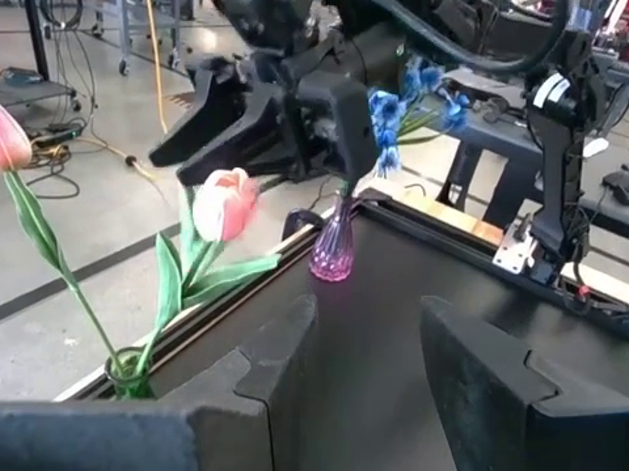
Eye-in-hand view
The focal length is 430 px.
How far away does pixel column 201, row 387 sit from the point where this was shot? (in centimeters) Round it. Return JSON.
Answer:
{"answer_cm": 6}
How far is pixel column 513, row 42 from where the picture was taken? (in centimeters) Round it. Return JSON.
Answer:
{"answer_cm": 37}
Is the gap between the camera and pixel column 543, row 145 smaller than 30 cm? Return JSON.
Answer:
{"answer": false}
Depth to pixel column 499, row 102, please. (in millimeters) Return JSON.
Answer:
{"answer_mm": 1117}
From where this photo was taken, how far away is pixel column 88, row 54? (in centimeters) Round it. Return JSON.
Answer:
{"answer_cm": 409}
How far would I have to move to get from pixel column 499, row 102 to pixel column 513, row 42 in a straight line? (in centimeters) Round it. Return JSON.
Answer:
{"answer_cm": 83}
